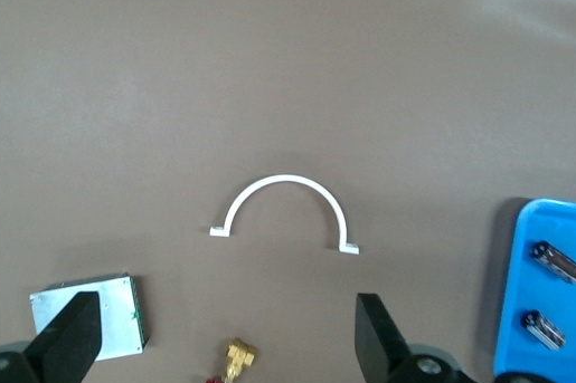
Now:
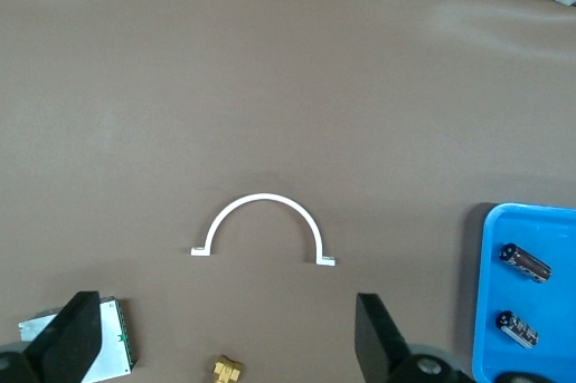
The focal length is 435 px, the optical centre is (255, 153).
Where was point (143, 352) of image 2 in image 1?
[156, 330]
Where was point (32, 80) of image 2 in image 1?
[52, 44]
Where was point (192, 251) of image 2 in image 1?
[211, 231]
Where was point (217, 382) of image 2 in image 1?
[230, 365]
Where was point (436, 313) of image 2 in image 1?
[460, 308]
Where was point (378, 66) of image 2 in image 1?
[416, 47]
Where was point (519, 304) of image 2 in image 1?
[548, 304]
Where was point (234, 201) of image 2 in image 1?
[256, 181]
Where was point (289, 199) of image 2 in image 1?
[314, 182]
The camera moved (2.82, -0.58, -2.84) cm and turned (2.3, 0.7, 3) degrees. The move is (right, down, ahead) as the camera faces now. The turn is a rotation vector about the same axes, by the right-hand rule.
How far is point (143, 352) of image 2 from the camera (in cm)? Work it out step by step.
Match in image 1: (156, 330)
Lens distortion: small
With the camera's turn undone = (156, 330) rotated by (-2.3, -0.7, -3) degrees = (159, 356)
Shift in x = 159 - 143 = 16 px
Pixels from centre = 159 - 255 = -96 px
Depth = (focal length * move right - pixels from centre * move ahead) / shift = (435 * 2.82 - (-96) * (-2.84)) / 16 = (1226.7 - 272.64) / 16 = 954.06 / 16 = 59.6 cm
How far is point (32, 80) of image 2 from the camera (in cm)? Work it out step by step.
Match in image 1: (52, 44)
Lens distortion: small
With the camera's turn undone = (52, 44) rotated by (-2.3, -0.7, -3) degrees = (42, 73)
Shift in x = 42 - 32 = 10 px
Pixels from centre = 42 - 255 = -213 px
Depth = (focal length * move right - pixels from centre * move ahead) / shift = (435 * 2.82 - (-213) * (-2.84)) / 10 = (1226.7 - 604.92) / 10 = 621.78 / 10 = 62.2 cm
